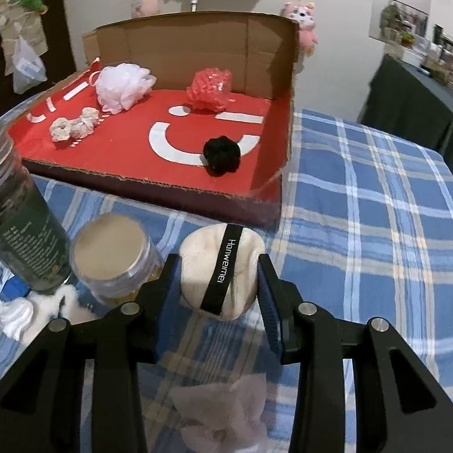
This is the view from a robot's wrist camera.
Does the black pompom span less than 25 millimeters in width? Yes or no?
no
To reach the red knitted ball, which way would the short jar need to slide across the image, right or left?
right
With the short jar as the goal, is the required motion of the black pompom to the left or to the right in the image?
left
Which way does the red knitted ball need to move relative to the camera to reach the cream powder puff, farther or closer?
closer
